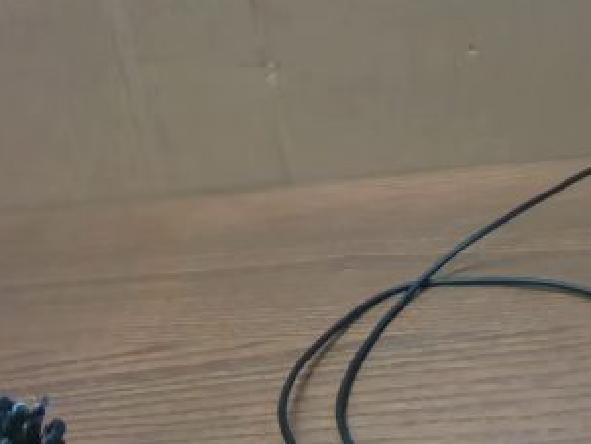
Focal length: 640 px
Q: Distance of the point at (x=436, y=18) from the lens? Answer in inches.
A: About 22.3 inches
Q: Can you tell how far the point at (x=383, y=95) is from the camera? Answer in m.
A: About 0.608 meters
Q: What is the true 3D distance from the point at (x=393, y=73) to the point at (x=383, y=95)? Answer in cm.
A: About 2.3 centimeters
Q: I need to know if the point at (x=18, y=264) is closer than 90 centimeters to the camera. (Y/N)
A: Y
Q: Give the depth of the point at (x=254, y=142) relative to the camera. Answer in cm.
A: About 65.9 centimeters
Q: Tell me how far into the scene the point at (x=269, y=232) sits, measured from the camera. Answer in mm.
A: About 574 millimeters
